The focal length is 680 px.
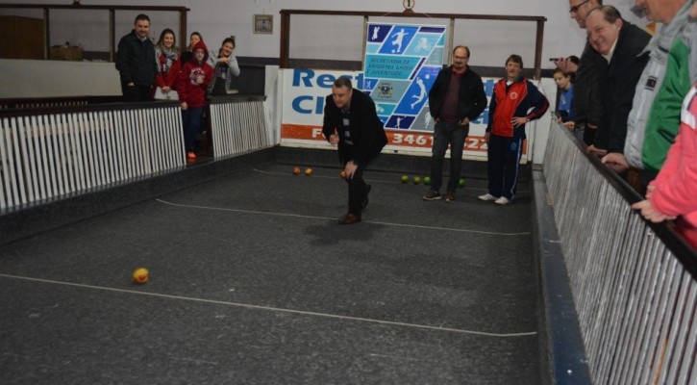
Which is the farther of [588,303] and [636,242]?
[588,303]

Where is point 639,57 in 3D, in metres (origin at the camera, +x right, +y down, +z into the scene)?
(1.72, -0.80, 4.02)

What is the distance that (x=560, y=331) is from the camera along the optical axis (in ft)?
11.4

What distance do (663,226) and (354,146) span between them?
4862 mm

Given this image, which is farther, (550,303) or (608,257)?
(550,303)

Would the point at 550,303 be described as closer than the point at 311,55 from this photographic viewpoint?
Yes

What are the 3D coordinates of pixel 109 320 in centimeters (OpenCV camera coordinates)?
(-141, 75, 401)

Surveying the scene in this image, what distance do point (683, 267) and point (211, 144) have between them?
8.57 metres

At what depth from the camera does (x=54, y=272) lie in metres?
4.92

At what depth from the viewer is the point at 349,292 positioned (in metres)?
4.77

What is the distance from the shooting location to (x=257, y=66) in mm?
11867

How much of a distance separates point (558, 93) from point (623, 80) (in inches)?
267

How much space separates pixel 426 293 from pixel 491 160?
422 cm

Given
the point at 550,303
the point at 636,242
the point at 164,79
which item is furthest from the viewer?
the point at 164,79

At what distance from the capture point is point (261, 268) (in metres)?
5.28

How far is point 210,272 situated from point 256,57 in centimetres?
1246

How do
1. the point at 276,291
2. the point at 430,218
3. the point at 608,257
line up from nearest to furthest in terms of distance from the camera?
the point at 608,257, the point at 276,291, the point at 430,218

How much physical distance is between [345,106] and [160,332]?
11.9 feet

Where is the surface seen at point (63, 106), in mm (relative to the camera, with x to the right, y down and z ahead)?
(-2729, -825, 6543)

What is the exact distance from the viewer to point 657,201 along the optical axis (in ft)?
7.73

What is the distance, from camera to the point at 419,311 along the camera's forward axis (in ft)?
14.6

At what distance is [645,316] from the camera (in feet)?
7.93

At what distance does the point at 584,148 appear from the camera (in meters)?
4.92
